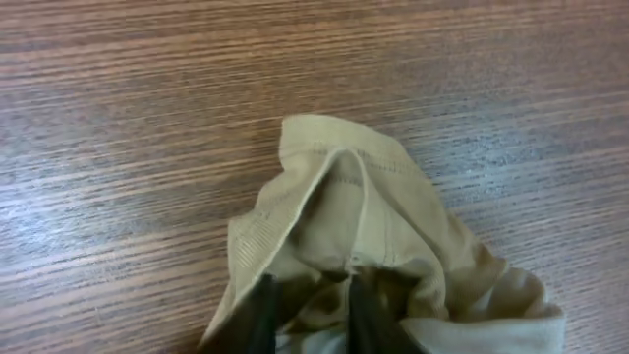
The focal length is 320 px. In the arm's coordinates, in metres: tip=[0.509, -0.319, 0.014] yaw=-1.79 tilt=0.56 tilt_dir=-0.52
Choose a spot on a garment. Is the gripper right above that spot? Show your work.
Garment: at (366, 210)
Going straight down, the gripper lands at: (312, 290)
Offset right in the image ≈ 0.014 m
Offset up in the image ≈ 0.024 m
Image right, in the arm's axes = (cos(yaw), sin(yaw)) = (cos(-1.79), sin(-1.79)) = (-0.217, -0.976)
Image up, in the arm's axes = (-sin(yaw), cos(yaw)) = (0.976, -0.217)
Move = offset right * image right + offset up * image up = 0.014 * (-0.217, -0.976) + 0.024 * (0.976, -0.217) = (0.020, -0.019) m
New position = tip + move = (0.509, -0.319) + (0.020, -0.019) = (0.529, -0.338) m
Distance to move = sqrt(0.020^2 + (-0.019)^2) = 0.028 m
Lined up (within 0.02 m)? 0.028 >= 0.02, so no
